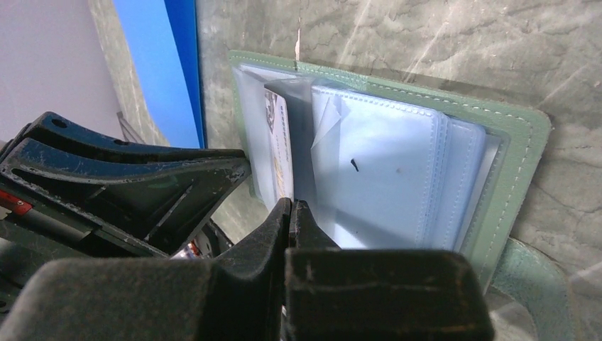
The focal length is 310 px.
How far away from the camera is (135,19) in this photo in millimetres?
266

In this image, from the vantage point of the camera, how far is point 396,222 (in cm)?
12.4

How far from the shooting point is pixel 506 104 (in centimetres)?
8.6

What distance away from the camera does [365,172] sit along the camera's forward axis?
0.418 ft

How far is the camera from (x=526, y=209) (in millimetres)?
91

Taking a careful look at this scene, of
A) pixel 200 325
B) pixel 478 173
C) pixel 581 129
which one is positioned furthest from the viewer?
pixel 478 173

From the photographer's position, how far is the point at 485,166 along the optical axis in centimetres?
9.5

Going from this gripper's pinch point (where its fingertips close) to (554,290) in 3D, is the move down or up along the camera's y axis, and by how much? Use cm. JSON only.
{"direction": "down", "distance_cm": 1.9}

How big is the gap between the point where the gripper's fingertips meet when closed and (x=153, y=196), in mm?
93

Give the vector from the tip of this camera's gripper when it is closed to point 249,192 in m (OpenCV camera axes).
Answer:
(-0.039, 0.000, 0.093)

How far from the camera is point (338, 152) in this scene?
0.136m

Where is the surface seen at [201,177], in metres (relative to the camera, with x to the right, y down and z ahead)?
(-0.067, 0.006, 0.196)

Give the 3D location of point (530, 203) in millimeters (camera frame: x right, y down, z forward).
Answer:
(66, 10, 90)

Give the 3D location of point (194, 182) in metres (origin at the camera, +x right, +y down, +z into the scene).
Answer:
(-0.071, 0.008, 0.195)

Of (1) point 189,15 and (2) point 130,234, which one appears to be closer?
(2) point 130,234

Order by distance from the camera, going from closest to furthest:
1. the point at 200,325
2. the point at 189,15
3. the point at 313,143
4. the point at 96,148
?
1. the point at 200,325
2. the point at 313,143
3. the point at 96,148
4. the point at 189,15

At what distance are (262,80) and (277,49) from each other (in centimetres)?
1.9

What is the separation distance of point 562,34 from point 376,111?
0.055 m

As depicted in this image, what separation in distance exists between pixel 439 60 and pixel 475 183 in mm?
41

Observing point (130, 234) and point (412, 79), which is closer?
point (412, 79)

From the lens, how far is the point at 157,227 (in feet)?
0.629

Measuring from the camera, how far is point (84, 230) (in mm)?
164

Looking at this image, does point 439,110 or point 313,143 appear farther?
point 313,143

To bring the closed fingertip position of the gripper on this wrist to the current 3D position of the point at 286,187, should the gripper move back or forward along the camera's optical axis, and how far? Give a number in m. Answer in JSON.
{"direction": "forward", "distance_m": 0.021}

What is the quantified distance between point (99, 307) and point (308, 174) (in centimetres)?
13.3

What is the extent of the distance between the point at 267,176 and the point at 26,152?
0.396 ft
